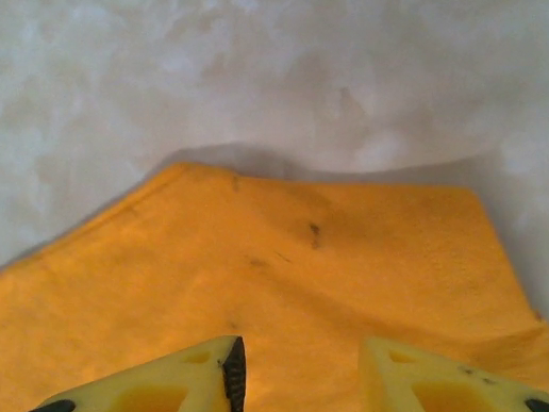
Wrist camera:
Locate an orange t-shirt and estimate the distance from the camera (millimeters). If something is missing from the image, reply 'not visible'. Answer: (309,279), 166 millimeters
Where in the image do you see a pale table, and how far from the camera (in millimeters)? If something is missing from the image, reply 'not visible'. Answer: (278,34), 159 millimeters
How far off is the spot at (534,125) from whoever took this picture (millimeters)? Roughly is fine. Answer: Around 134 millimeters.
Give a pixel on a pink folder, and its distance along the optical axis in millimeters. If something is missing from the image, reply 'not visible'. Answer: not visible
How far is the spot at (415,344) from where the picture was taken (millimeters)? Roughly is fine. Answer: Around 156 millimeters.
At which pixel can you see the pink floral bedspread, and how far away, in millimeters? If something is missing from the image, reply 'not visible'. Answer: not visible
